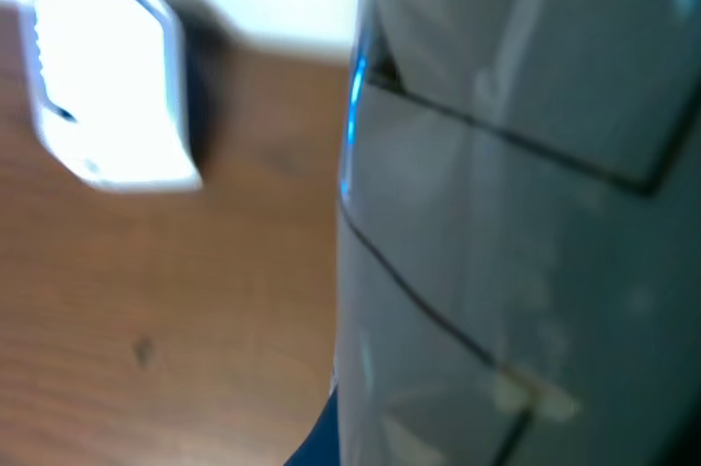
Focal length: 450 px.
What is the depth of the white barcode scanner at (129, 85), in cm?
28.8
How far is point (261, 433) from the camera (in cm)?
32.1
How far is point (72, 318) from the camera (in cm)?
33.1
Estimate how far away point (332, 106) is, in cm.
39.2
